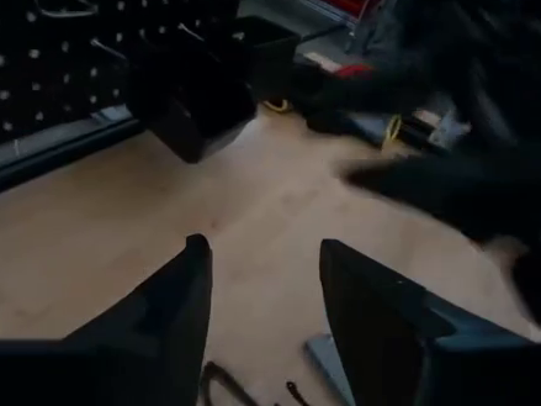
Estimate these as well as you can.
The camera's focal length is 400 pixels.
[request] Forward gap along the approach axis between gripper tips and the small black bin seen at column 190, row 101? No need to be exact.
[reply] around 28 centimetres
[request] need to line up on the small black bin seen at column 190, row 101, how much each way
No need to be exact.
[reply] 5 centimetres to the left, 0 centimetres up
